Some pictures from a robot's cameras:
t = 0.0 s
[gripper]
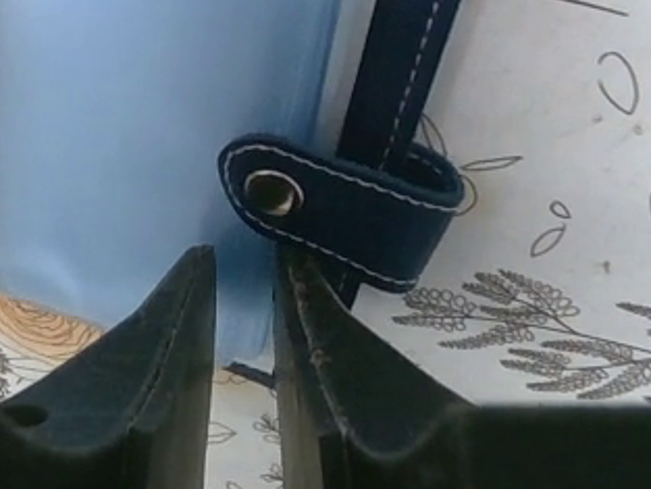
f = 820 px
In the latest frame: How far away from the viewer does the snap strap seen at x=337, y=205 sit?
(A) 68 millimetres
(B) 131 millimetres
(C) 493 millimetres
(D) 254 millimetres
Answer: (B)
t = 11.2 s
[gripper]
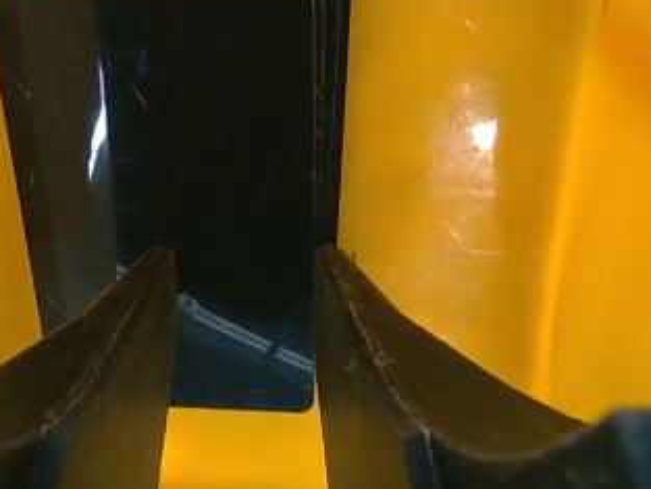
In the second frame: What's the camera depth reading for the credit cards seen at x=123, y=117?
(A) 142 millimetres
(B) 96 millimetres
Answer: (A)
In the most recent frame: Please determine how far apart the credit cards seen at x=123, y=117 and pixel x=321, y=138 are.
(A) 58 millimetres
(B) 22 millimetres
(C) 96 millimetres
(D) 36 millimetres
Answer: (D)
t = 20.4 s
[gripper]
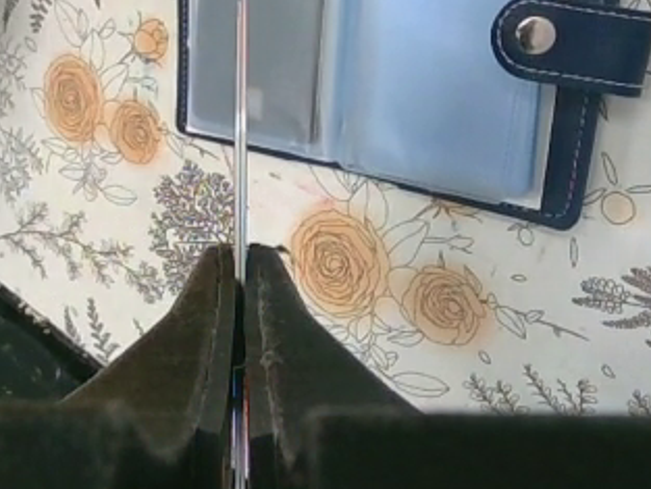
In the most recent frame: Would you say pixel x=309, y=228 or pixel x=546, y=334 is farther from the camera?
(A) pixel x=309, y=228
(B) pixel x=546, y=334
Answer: (A)
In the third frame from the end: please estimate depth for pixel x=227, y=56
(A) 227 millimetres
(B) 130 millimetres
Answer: (B)
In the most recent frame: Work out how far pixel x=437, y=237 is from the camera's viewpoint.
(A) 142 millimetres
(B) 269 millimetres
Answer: (B)
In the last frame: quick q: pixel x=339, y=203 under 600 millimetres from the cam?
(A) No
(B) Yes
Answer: (B)
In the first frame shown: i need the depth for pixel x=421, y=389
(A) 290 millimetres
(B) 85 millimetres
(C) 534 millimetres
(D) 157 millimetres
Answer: (B)
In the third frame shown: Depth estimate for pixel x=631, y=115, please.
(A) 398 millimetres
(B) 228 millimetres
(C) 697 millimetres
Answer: (B)
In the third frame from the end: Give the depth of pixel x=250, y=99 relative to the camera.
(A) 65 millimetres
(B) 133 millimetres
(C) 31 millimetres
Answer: (B)
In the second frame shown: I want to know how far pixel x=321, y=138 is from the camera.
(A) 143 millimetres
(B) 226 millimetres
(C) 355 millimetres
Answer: (A)
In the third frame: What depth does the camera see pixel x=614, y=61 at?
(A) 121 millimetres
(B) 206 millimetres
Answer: (B)
